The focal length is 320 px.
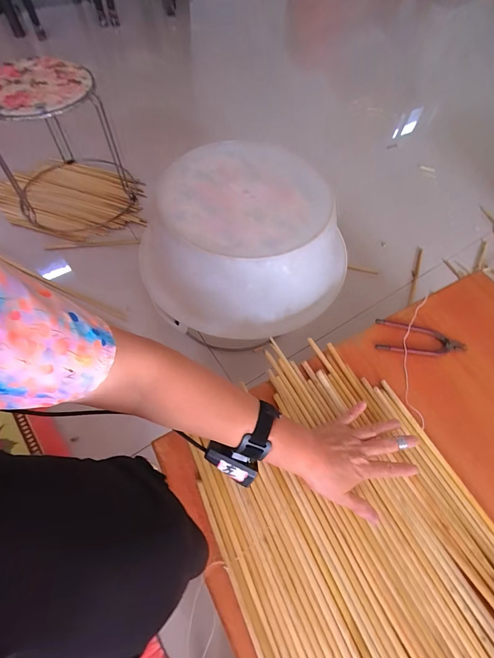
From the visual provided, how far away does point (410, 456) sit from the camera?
442mm

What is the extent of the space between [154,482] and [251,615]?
0.24 m

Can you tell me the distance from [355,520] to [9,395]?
41.9cm

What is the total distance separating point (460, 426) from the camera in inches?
20.01

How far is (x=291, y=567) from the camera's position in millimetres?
398

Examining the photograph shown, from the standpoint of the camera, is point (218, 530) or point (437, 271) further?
point (437, 271)

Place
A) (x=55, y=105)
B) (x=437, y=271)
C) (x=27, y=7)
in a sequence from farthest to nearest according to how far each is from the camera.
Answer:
1. (x=27, y=7)
2. (x=437, y=271)
3. (x=55, y=105)

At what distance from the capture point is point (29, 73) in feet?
2.53

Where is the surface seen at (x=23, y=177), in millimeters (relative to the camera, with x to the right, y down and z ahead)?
(-753, -511, 1076)

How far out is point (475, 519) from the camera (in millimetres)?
423

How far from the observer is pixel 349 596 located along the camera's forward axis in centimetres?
38.7

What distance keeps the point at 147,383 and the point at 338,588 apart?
346 mm

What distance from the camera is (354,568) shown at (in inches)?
15.58

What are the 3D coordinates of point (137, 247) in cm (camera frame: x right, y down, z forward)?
(-33.8, -25.3, 98.6)

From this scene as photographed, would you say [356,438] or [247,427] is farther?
[356,438]

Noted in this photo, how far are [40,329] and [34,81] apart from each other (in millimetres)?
850

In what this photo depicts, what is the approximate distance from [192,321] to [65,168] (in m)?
0.92

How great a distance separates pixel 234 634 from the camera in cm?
36.7

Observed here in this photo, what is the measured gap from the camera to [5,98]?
2.406 ft

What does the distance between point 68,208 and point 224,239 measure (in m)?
0.74

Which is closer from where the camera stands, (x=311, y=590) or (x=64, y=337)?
(x=64, y=337)

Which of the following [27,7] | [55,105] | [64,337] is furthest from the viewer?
[27,7]

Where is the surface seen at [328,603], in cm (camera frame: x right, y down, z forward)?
(9.8, 33.2, 38.6)
